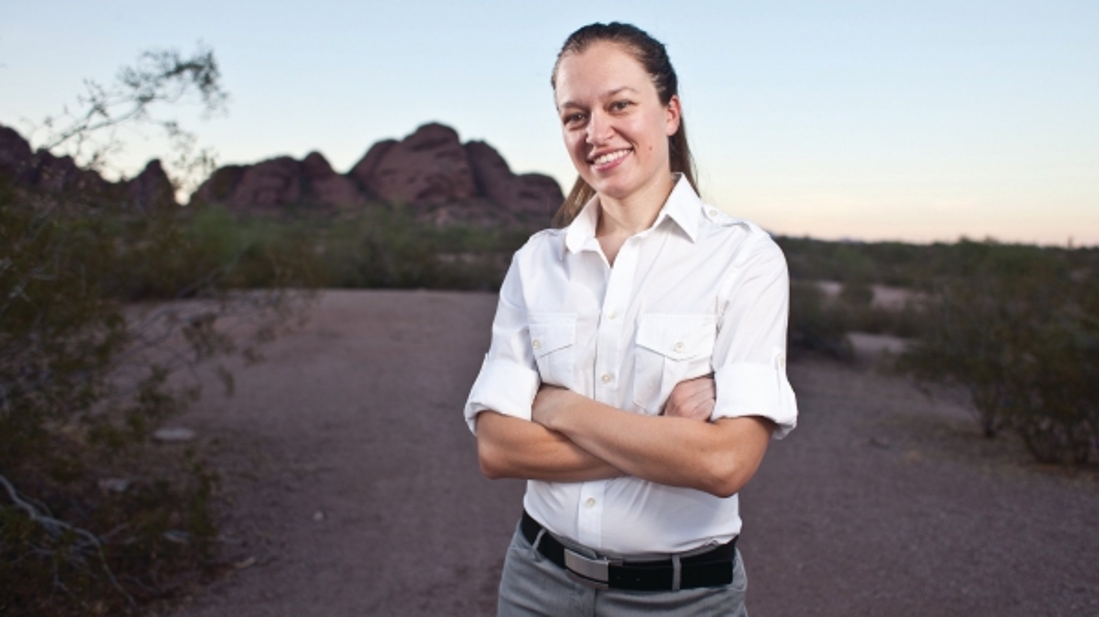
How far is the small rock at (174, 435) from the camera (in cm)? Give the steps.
Opposite edges: (152, 435), (196, 434)
Real span ~ 39.0 cm
Span in pixels = sqrt((196 - 152)**2 + (435 - 434)**2) = 44 px
Focal length ~ 890 px
Distance = focal length * real span / span in pixels = 890 * 39.0 / 44 = 788.9 cm
